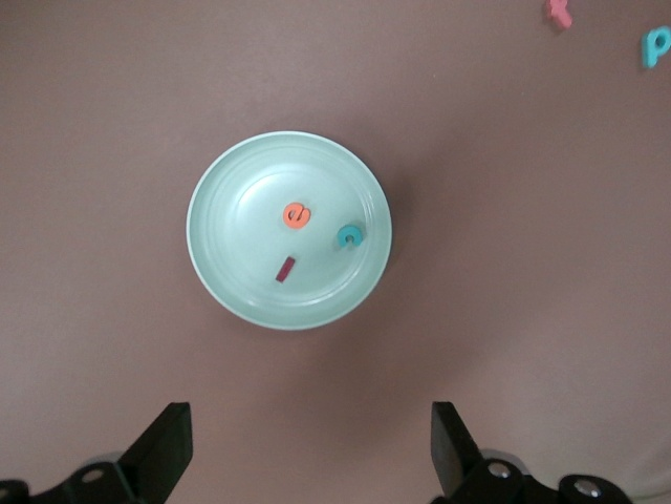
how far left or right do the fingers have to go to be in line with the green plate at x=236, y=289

left: 0.095 meters

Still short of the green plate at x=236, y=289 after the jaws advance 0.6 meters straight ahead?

no

